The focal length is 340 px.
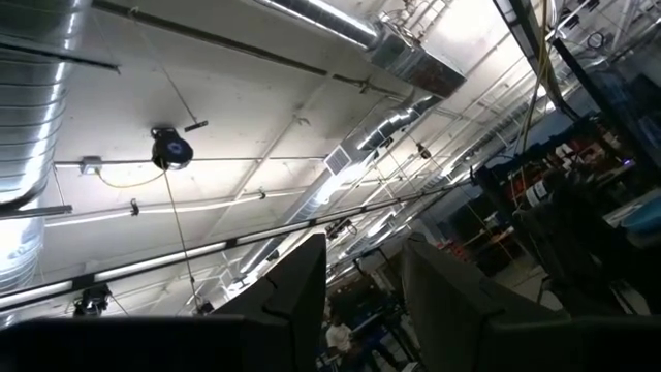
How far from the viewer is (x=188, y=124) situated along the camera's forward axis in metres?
2.411

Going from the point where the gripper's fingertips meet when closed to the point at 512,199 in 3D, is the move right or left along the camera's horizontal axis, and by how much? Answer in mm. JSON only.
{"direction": "right", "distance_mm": 589}

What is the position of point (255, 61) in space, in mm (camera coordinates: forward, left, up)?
(2307, 539, 885)

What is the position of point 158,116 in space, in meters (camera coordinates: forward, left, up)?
(2.210, 1.164, 0.486)

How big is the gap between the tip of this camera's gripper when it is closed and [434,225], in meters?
5.295

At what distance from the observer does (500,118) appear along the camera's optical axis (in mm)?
4925

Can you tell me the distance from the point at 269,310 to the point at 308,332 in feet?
0.052

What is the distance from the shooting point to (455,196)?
5121mm

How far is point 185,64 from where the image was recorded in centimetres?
202.6

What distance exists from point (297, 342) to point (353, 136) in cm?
387.5

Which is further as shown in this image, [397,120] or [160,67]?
[397,120]

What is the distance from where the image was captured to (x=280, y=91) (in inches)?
105.46

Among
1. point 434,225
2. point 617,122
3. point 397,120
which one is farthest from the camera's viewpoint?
point 434,225

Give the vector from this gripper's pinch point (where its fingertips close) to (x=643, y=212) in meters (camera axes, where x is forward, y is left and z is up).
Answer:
(0.784, -0.830, -0.043)

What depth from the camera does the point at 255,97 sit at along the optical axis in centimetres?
258.3

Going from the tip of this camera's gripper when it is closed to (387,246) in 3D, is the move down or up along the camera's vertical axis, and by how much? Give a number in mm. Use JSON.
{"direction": "down", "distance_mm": 880}

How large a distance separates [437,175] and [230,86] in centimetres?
379.3

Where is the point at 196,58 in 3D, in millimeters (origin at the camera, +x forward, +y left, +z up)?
(2039, 839, 803)

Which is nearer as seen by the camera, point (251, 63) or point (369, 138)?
point (251, 63)

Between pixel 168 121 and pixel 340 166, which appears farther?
pixel 340 166

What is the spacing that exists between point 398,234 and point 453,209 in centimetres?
93.1

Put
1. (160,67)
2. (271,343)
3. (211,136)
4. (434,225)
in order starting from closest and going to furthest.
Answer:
(271,343) < (160,67) < (211,136) < (434,225)

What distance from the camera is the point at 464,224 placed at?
16.422ft

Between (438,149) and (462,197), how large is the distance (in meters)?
0.827

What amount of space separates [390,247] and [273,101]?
3324 millimetres

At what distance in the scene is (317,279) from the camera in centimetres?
7.9

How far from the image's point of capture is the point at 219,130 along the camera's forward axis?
264.4cm
